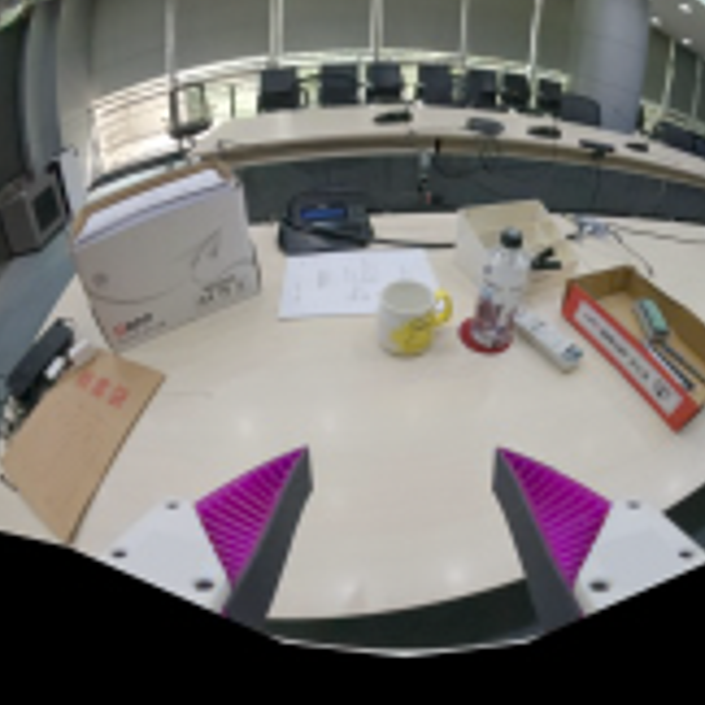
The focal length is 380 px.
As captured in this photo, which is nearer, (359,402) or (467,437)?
(467,437)

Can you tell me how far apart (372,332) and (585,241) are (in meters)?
0.66

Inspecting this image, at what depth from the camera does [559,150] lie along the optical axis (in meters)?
1.69

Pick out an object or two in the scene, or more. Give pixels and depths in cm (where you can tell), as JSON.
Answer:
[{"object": "flat brown board", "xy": [84, 446]}, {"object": "white table", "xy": [354, 480], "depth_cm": 43.9}, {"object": "jug", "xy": [493, 289], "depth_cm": 50.1}, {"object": "white box", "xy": [171, 254], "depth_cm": 54.7}, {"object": "small yellow cup", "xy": [419, 324], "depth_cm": 53.1}]

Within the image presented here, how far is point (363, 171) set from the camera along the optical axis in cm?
201.3

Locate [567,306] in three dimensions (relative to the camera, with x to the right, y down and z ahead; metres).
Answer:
(0.389, -0.077, 0.609)

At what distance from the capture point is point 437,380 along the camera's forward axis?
1.778 ft

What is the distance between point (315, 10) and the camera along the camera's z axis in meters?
3.38

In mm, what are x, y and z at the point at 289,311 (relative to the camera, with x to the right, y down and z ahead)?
(-112, -71, 663)

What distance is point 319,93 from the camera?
3.80 metres

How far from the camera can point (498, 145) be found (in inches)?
66.19

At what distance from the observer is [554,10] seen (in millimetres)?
3551

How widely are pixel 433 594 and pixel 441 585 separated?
0.01 meters

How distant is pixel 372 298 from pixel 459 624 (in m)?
1.10

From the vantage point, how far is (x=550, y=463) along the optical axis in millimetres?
426

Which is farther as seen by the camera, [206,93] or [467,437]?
[206,93]

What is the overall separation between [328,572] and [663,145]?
4157 millimetres

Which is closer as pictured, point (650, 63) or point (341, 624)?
point (341, 624)
